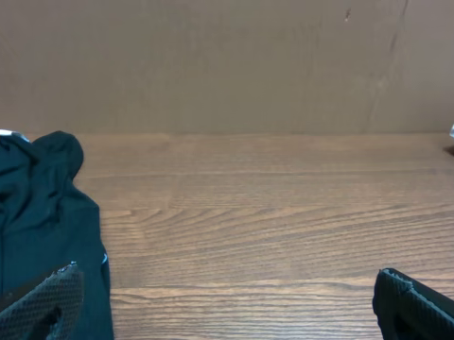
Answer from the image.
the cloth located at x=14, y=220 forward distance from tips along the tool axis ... 182 mm.
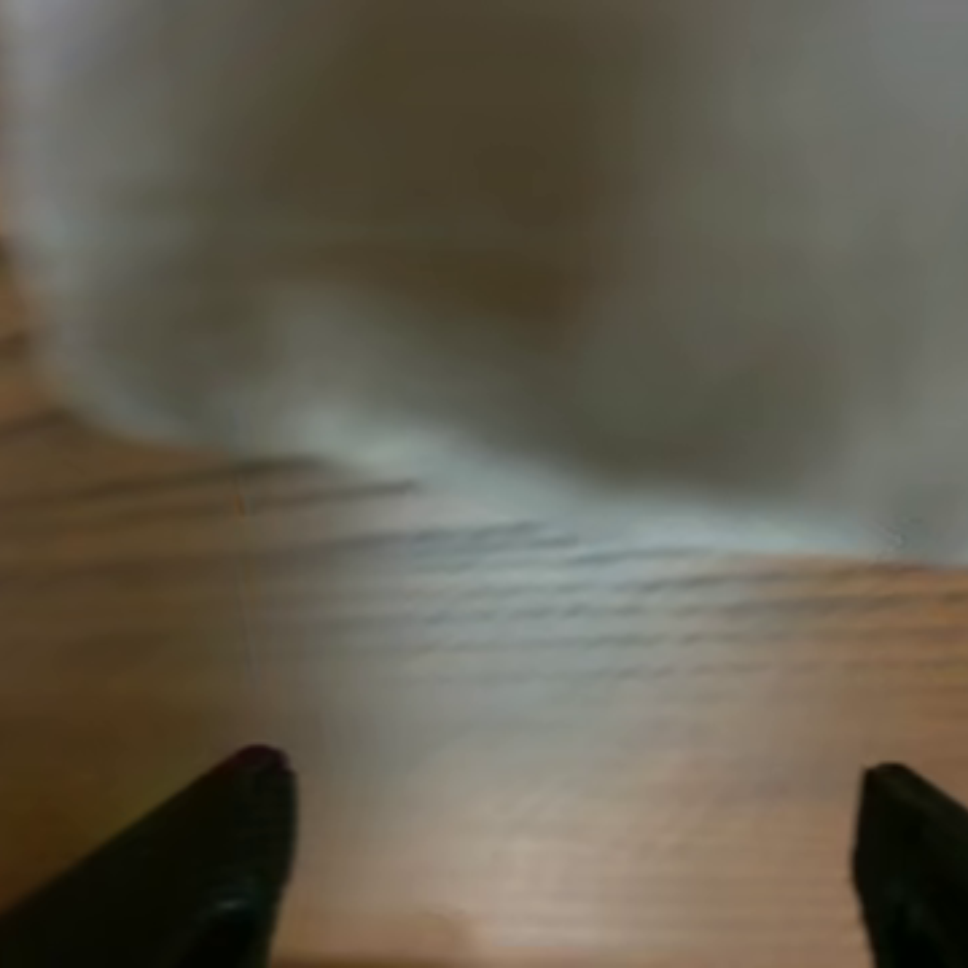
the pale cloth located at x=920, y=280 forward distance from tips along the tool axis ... 58 mm.
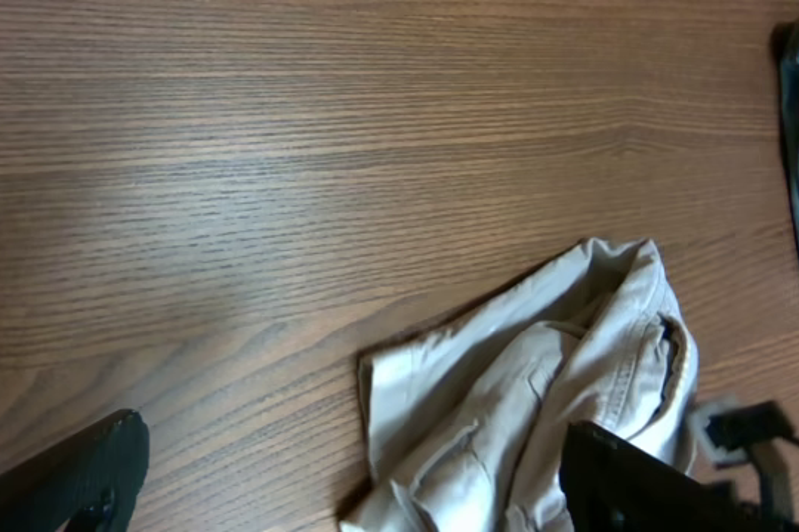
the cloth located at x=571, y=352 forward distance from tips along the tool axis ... 210 mm.
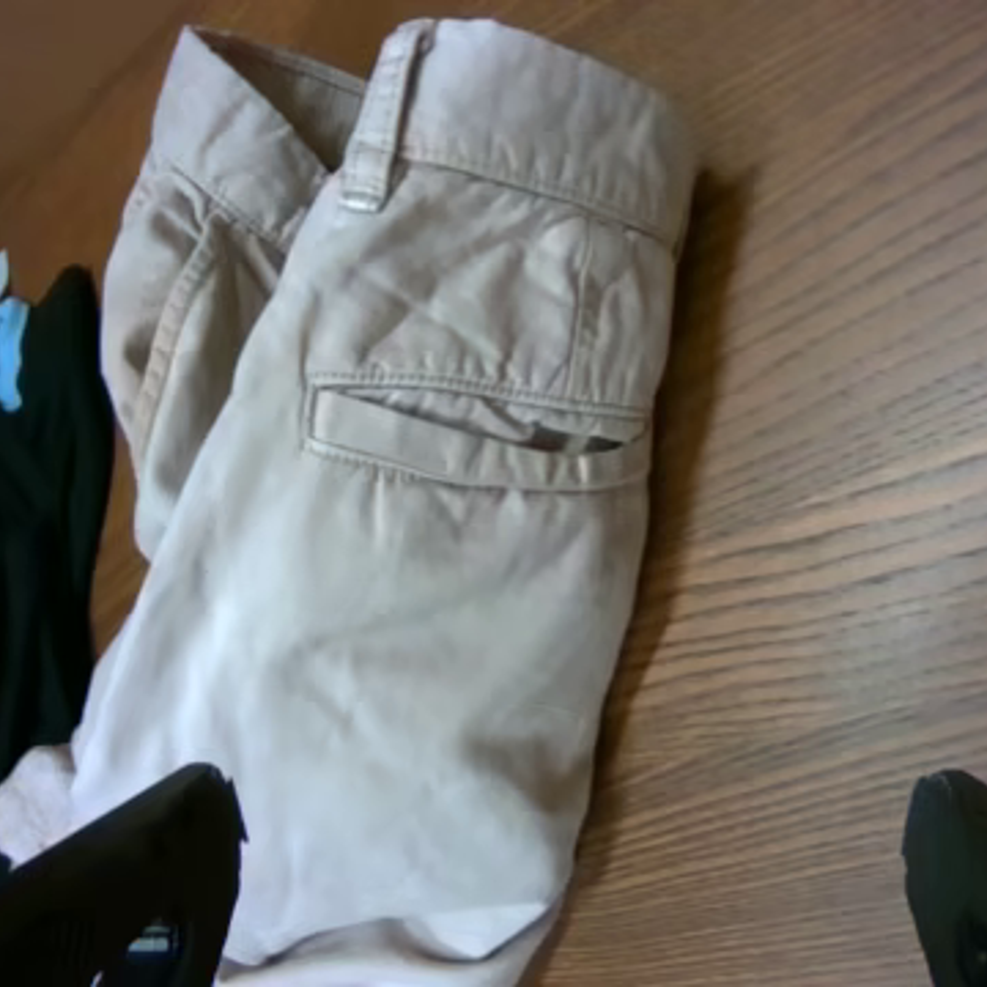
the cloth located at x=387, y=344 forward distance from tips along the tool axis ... 157 mm.
